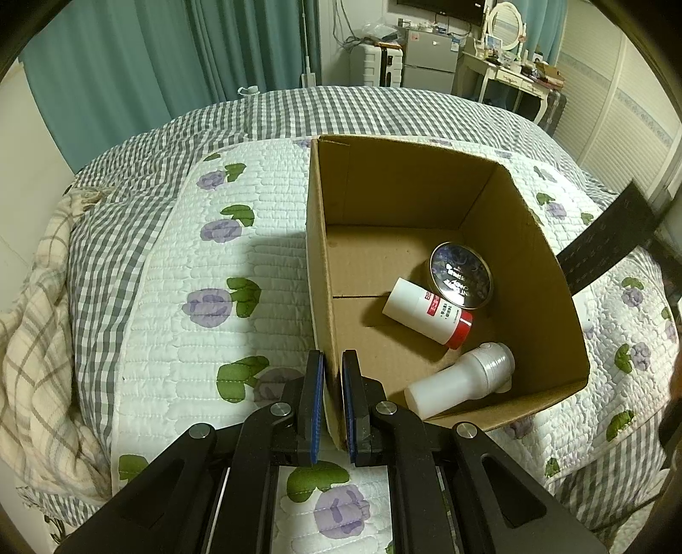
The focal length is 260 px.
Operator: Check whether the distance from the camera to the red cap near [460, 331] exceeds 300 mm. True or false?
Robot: false
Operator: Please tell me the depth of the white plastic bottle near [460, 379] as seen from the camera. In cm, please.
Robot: It's about 18.0 cm away.
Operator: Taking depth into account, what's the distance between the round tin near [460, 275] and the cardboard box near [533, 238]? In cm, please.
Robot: Around 8.2 cm.
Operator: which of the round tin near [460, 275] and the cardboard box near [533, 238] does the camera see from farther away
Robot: the round tin
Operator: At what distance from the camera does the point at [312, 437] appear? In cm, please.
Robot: It's about 6.9 cm away.
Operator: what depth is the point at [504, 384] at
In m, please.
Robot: I'd estimate 0.181 m.
